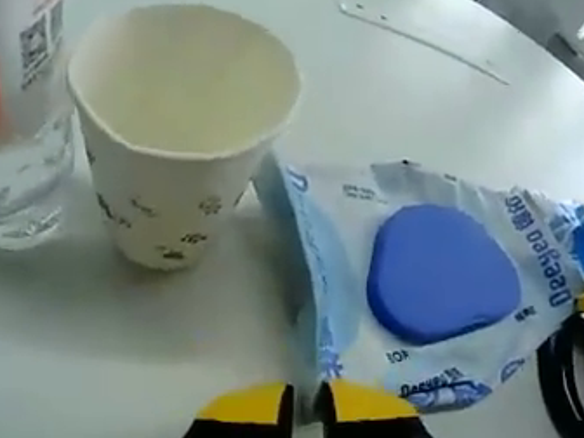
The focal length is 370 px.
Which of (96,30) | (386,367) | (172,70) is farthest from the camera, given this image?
(386,367)

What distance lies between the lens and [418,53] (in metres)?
0.369

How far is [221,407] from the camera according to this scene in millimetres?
90

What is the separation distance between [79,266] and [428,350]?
0.152m

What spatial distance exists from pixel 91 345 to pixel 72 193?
0.221 feet

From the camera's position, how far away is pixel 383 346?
0.477ft

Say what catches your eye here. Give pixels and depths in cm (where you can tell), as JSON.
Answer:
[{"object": "coiled black cable", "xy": [583, 391]}, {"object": "pouch", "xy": [445, 289], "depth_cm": 16.6}, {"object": "paper cup", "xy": [179, 131]}]

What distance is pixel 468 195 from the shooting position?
0.217 meters

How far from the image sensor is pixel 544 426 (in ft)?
0.483

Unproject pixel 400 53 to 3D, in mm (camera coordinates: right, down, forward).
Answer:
(113, -176, 348)

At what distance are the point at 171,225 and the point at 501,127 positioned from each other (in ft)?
1.192

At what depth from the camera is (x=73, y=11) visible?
0.217m

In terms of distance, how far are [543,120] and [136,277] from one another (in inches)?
21.52

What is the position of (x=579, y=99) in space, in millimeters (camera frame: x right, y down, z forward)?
(792, -336, 745)

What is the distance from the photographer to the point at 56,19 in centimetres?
7.3

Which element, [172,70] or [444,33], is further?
[444,33]

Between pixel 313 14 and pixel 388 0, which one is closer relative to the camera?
pixel 313 14

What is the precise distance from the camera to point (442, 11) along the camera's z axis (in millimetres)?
570
